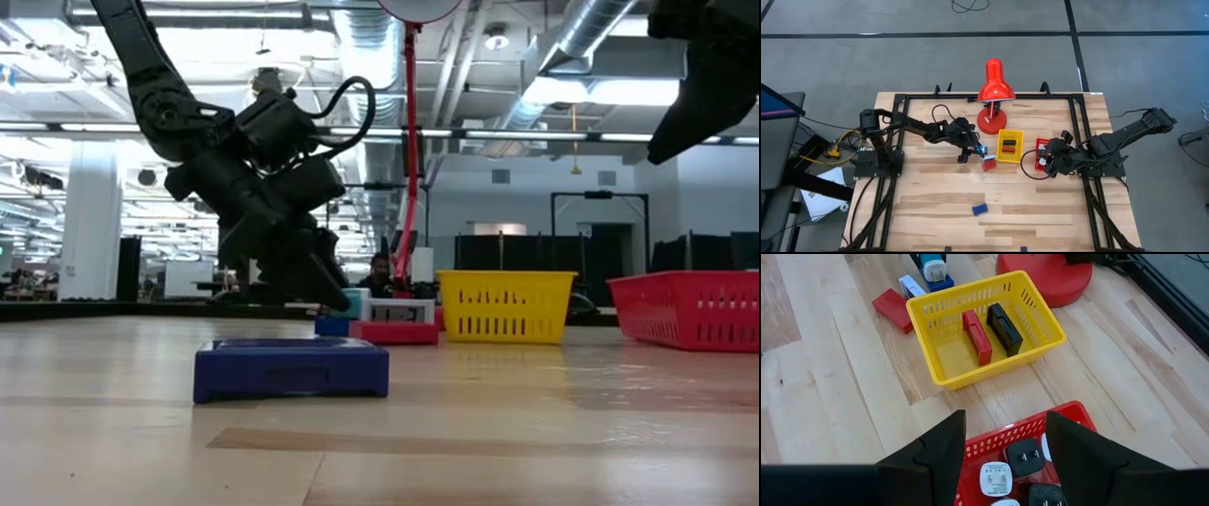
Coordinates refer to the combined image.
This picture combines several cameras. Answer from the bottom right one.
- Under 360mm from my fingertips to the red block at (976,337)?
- yes
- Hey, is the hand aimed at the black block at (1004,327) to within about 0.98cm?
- no
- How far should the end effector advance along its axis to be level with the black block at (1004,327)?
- about 7.4in
